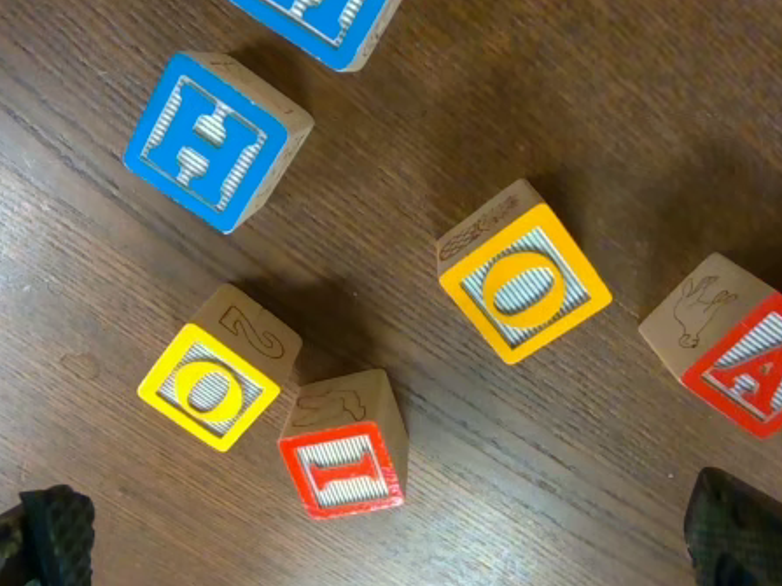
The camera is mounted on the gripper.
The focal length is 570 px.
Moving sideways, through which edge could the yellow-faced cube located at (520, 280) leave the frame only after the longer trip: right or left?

left

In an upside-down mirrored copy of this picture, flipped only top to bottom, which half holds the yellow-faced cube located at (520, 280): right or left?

right

